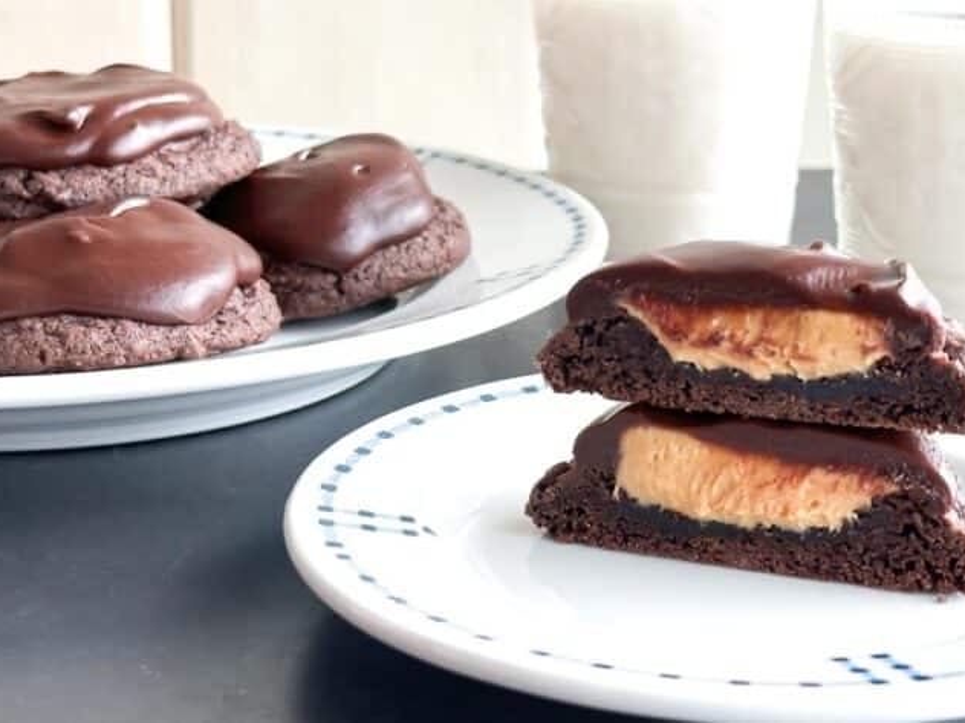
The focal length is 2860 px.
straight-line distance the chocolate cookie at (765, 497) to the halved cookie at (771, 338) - 2.6 cm.
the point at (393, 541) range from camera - 44.4 cm.
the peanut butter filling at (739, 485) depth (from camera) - 46.6 cm.
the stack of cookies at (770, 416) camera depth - 46.5 cm.
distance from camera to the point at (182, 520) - 48.2 cm.
